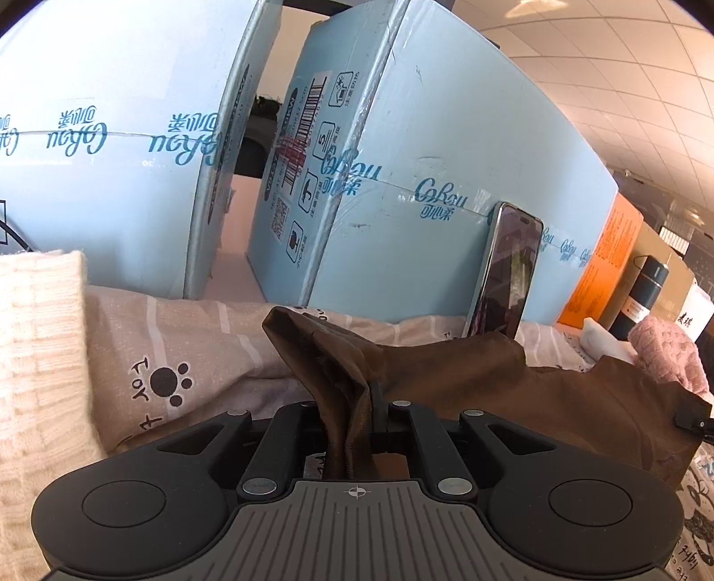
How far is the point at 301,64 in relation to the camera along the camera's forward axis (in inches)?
10.36

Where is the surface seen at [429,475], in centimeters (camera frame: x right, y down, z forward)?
(1.5, 3.6, 6.5)

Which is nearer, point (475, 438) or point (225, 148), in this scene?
point (475, 438)

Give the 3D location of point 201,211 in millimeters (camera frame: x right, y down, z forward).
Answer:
(-98, -61, 188)

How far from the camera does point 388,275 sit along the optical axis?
255 millimetres

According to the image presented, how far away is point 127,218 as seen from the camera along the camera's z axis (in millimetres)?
171

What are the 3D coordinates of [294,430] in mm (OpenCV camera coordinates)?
(-17, 32, 84)

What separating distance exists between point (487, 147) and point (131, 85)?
25.8 centimetres

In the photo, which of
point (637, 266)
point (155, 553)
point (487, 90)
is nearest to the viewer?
point (155, 553)

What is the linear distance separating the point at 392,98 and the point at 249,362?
17.6cm

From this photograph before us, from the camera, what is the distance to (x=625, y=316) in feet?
1.817

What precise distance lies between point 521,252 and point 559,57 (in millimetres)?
3652

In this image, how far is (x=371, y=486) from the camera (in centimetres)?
6.2

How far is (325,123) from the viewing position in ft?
0.688

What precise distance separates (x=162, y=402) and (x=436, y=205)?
22.0 cm

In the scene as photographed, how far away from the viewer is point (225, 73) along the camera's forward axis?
14.4 centimetres

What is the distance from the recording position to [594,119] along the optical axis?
3.170 m

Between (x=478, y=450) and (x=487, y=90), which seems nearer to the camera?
(x=478, y=450)

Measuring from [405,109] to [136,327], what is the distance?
0.670 feet

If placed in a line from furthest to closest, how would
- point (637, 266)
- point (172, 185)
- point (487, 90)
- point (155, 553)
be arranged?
point (637, 266) > point (487, 90) > point (172, 185) > point (155, 553)

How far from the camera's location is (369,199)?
212mm

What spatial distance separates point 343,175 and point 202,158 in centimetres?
8.8

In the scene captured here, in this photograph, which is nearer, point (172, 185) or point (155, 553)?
point (155, 553)
